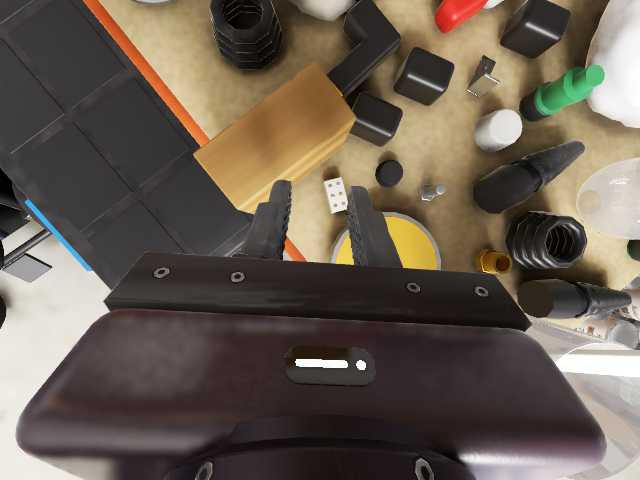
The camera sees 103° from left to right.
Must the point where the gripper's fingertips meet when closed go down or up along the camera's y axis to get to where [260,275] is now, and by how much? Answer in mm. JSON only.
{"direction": "down", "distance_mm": 37}

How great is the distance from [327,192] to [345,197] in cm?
1.8

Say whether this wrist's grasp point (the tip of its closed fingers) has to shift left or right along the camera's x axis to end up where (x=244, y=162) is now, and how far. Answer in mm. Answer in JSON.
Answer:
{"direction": "left", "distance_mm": 53}

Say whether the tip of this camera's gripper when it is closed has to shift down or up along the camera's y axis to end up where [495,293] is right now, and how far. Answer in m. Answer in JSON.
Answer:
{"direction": "down", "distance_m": 0.043}

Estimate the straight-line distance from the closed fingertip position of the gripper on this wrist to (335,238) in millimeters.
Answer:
106

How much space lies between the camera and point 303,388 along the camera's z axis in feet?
0.16

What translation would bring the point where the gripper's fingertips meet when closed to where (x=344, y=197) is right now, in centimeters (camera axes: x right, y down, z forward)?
(2.4, -1.4, 8.8)

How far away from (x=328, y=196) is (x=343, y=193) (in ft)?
0.05

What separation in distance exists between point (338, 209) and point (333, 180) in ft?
0.09

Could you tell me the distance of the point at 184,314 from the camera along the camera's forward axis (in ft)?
0.20

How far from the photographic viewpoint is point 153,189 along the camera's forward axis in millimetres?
562

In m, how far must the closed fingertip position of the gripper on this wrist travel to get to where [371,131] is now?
0.11

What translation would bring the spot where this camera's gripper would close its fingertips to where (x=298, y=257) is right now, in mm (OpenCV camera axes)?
(-23, 46, 107)

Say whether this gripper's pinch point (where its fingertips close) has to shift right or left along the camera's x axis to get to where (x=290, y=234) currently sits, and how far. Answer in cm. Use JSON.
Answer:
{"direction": "left", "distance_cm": 3.0}

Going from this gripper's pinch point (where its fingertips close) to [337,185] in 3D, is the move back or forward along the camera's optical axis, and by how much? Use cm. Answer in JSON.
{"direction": "forward", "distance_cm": 8.6}

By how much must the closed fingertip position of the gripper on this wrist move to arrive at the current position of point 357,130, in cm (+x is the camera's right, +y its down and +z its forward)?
(3.6, -7.6, 7.9)

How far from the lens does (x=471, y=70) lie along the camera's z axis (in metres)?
0.27

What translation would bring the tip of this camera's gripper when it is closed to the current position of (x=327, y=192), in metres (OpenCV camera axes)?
(0.007, -0.019, 0.086)

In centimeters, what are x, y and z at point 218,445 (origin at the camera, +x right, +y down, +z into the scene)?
(-1.7, 3.5, 4.3)

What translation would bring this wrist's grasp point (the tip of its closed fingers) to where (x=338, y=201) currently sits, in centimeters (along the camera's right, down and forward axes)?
(1.8, -1.0, 8.7)
